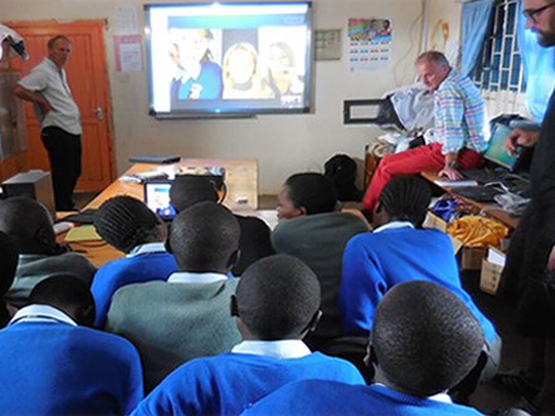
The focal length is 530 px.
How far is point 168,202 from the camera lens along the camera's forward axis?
2334 mm

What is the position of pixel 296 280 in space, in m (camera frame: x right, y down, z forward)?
(0.03, 0.13, 0.99)

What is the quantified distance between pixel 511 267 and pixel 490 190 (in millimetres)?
1091

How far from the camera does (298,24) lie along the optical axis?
4840 millimetres

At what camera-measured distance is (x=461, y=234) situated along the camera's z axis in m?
2.82

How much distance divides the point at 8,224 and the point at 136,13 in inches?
144

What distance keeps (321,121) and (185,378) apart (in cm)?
445

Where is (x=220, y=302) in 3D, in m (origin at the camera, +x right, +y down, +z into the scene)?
(-0.12, 0.21, 1.16)

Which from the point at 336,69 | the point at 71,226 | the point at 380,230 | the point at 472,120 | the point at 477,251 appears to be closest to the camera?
the point at 380,230

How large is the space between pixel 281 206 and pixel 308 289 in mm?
1029

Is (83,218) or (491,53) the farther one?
(491,53)

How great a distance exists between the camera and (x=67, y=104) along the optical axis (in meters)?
4.22

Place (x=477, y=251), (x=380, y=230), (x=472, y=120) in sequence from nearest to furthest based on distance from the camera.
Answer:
(x=380, y=230)
(x=477, y=251)
(x=472, y=120)

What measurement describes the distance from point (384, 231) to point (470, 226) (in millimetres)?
1415

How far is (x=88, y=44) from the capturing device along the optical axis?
15.6 feet

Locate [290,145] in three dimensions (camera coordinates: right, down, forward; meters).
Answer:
(0.11, -0.61, 5.19)

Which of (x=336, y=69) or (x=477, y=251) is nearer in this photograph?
(x=477, y=251)

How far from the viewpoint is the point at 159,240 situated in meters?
1.57

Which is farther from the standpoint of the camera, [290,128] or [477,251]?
[290,128]

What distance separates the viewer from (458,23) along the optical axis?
171 inches

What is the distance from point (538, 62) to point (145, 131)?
3.33 m

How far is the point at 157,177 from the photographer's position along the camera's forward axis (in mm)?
2897

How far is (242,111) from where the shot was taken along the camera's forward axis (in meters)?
5.05
